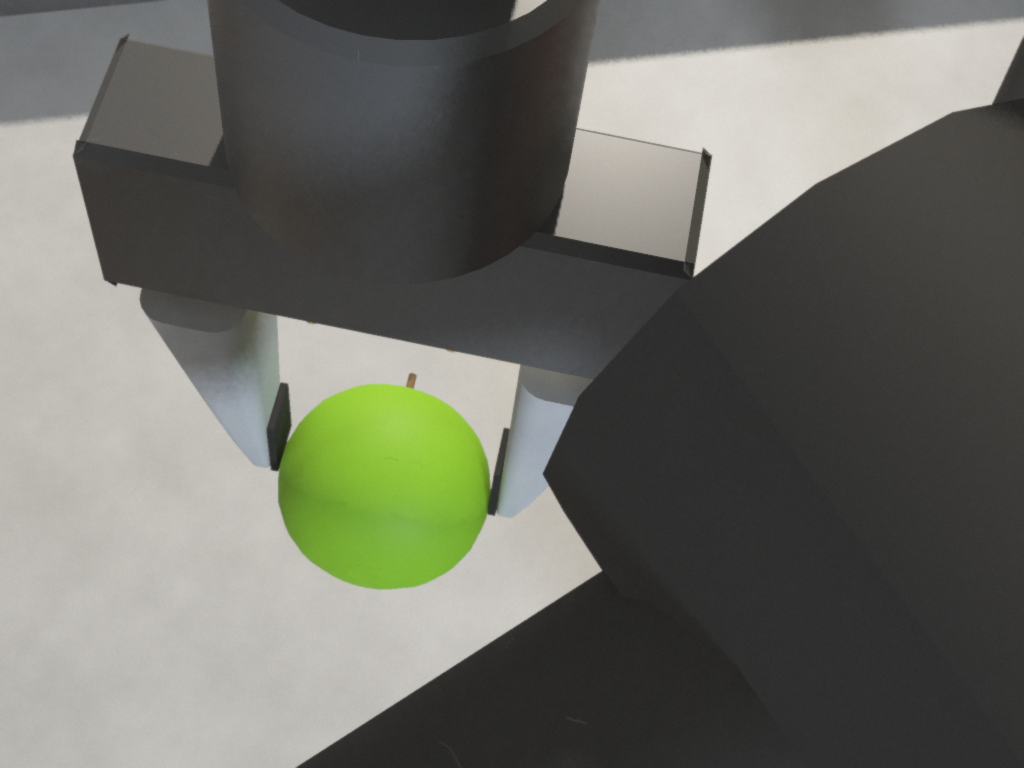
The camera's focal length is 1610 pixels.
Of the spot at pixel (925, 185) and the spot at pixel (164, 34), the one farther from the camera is the spot at pixel (164, 34).
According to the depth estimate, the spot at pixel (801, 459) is 210 mm from the camera.
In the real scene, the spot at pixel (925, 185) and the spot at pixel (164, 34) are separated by 827 mm, point to point.
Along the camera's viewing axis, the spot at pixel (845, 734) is 209 mm out.
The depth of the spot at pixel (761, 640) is 217 mm.
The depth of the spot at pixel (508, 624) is 820 mm.
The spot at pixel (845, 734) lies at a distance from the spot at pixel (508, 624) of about 617 mm.
